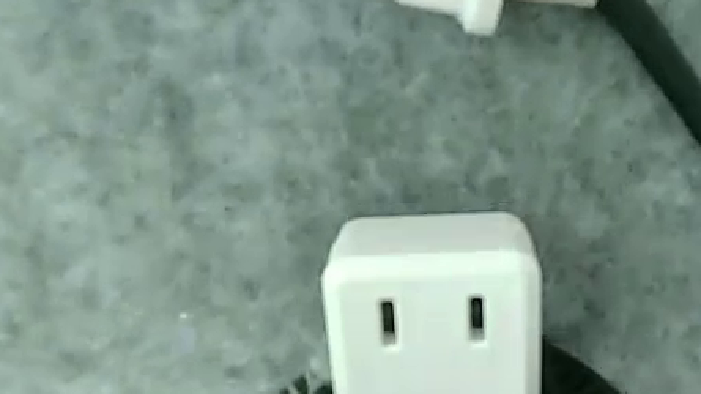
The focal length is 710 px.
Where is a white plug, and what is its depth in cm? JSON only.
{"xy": [429, 297], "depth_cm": 9.3}
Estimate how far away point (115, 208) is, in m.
0.111
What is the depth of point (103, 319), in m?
0.118
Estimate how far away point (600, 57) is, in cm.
10.6
